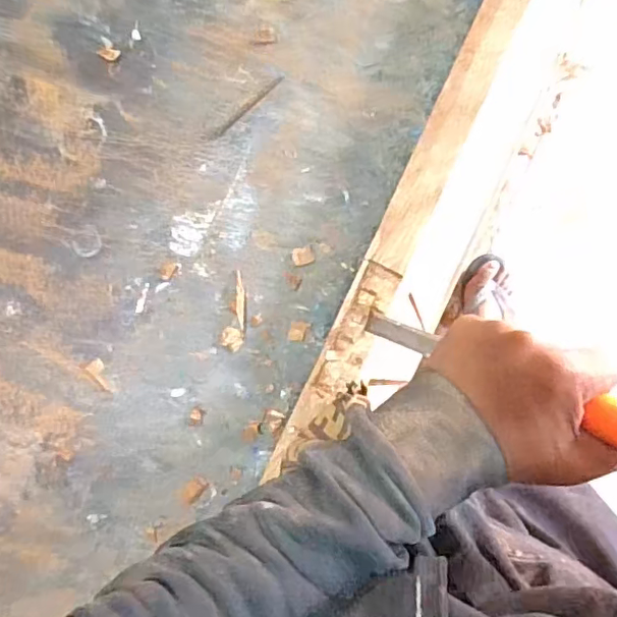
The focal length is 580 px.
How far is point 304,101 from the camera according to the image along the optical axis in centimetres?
48.5

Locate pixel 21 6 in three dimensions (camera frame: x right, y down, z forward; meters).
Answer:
(-0.261, -0.275, 0.526)

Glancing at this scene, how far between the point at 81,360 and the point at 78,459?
0.084 m

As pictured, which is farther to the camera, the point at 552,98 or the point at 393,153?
the point at 552,98

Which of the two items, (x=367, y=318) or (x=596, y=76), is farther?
(x=596, y=76)

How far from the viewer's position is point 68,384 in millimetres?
498

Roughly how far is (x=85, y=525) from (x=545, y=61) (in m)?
1.268

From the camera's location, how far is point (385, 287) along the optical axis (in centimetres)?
43.6

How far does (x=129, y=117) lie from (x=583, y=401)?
42.3 cm

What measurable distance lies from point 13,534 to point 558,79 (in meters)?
1.308

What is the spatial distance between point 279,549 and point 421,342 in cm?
17.8

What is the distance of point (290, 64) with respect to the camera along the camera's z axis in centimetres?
48.9

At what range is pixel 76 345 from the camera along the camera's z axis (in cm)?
49.7

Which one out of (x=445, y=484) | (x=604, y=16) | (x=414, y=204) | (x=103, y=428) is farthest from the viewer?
(x=604, y=16)

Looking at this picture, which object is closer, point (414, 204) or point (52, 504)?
point (414, 204)

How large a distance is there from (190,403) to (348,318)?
15.3 centimetres

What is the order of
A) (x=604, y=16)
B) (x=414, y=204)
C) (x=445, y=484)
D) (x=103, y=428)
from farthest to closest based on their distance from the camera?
(x=604, y=16)
(x=103, y=428)
(x=414, y=204)
(x=445, y=484)

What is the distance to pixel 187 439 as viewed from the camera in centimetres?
47.8

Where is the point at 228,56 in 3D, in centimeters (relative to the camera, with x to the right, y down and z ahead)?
(-6.9, -21.8, 49.9)

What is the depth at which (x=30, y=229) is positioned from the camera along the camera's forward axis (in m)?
0.507

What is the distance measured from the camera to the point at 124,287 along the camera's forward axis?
1.628 feet

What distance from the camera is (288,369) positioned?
47.6 centimetres

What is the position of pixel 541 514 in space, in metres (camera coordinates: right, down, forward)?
(0.194, 0.172, 0.481)
